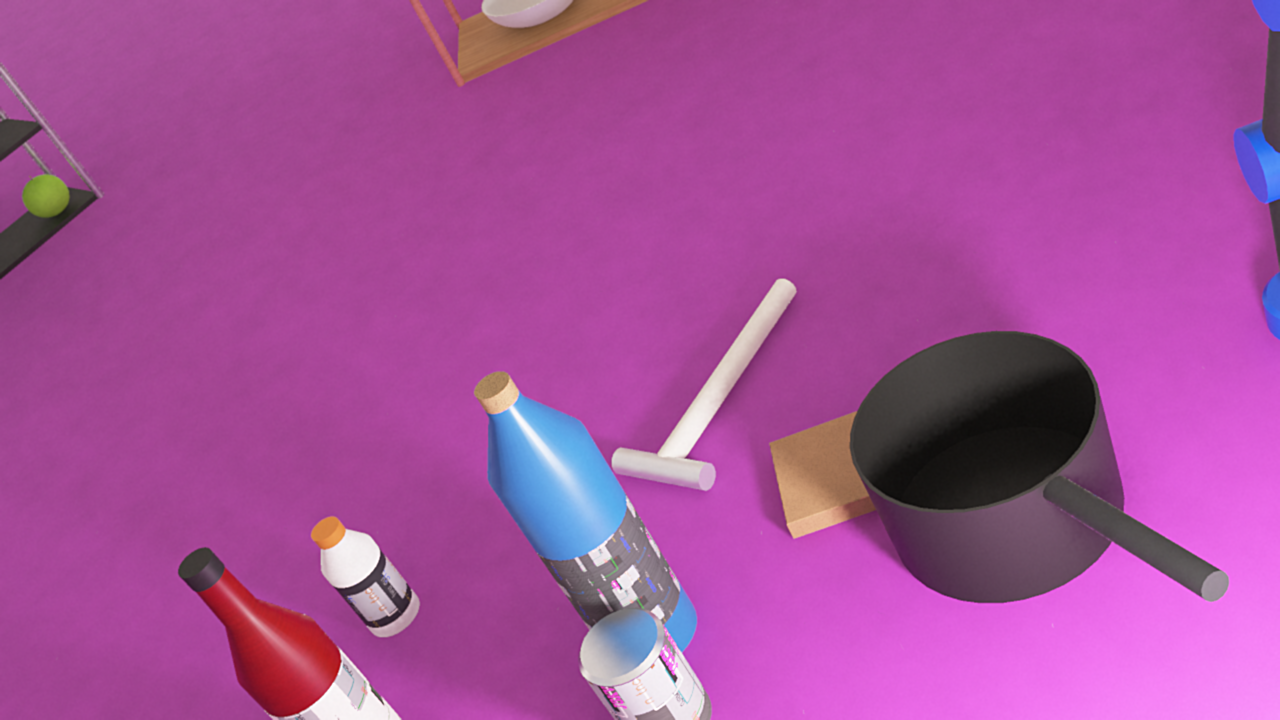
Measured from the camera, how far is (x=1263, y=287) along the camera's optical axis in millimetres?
1237

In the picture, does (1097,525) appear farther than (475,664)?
No

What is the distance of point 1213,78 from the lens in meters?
1.490

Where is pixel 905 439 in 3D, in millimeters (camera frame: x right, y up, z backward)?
(233, -70, -1213)

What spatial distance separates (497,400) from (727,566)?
1.054 ft

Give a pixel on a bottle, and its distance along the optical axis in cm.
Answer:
(576, 512), 108.2 cm

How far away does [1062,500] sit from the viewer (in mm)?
1004

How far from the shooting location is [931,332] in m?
1.373

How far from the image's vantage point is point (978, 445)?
4.037 feet

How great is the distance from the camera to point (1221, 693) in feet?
3.183

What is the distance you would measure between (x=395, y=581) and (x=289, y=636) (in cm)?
25.9

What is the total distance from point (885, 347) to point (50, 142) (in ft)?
7.347

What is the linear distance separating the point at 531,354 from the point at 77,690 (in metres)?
0.620

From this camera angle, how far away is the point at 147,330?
2.099 m

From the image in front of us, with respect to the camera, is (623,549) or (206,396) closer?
(623,549)

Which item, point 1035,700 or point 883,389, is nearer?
point 1035,700

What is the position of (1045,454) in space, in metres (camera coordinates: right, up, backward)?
(0.349, -0.081, -1.191)

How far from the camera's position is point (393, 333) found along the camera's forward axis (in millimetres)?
1796

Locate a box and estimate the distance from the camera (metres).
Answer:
[819,477], 1.258 metres
